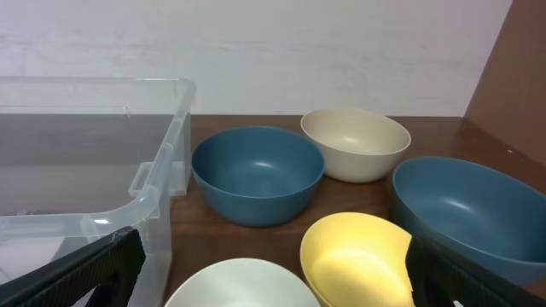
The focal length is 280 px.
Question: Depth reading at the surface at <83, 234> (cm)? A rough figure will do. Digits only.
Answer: 15

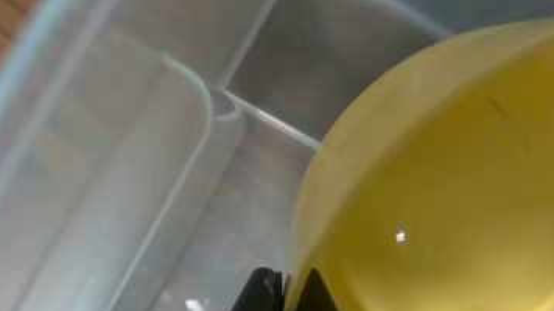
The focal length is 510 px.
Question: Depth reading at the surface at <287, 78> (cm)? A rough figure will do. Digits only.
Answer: 21

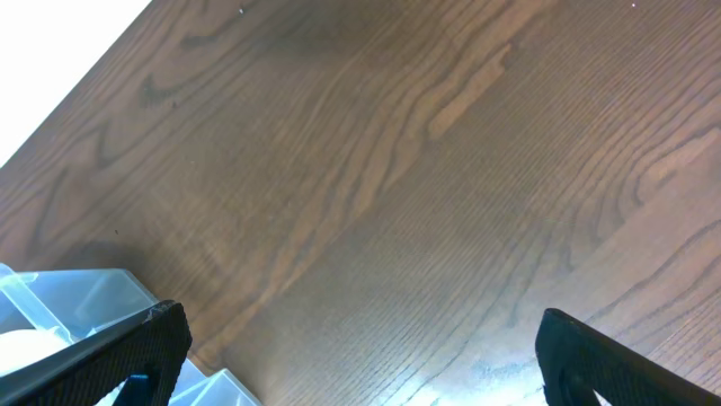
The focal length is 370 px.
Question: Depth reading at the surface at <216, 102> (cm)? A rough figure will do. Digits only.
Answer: 40

